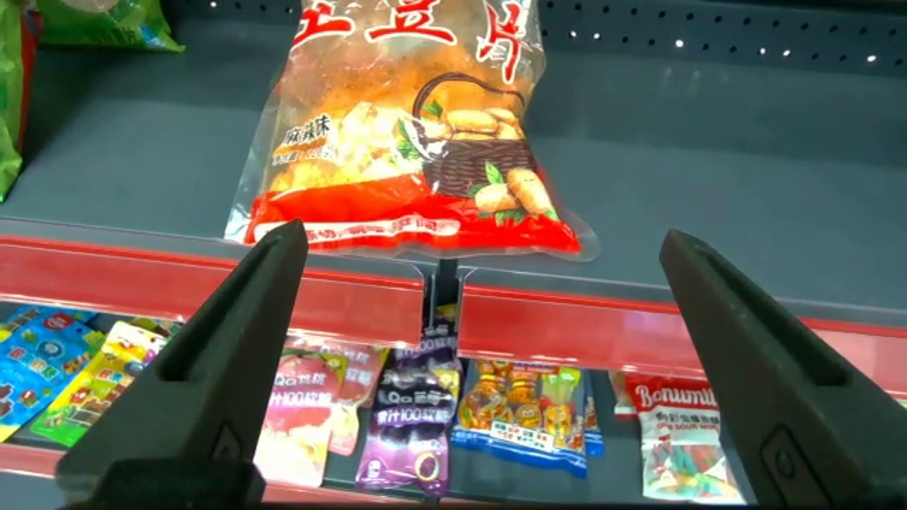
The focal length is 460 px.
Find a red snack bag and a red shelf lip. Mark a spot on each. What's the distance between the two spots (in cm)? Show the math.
Red snack bag: pixel (688, 475), depth ≈ 54.8 cm
Red shelf lip: pixel (625, 333), depth ≈ 24.4 cm
Difference across the image ≈ 29.0 cm
Depth difference = 54.8 - 24.4 = 30.4 cm
Total distance = √(difference across the image² + depth difference²) = √(29.0² + 30.4²) = 42.0 cm
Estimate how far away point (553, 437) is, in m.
0.575
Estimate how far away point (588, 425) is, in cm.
59.2
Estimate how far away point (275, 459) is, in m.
0.574
